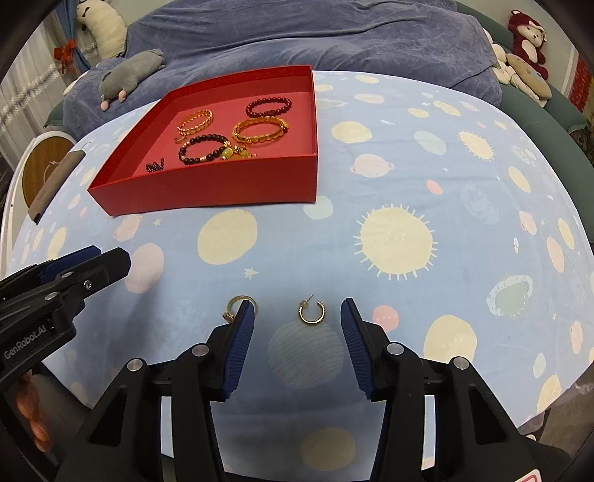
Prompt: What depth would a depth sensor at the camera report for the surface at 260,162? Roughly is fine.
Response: 152 millimetres.

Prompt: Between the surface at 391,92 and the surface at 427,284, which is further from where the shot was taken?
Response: The surface at 391,92.

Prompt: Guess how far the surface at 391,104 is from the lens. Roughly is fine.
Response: 277 millimetres.

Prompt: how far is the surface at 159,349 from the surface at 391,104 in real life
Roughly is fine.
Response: 407 millimetres.

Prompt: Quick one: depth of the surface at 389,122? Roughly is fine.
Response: 250 millimetres.

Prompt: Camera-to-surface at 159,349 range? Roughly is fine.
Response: 137 millimetres.

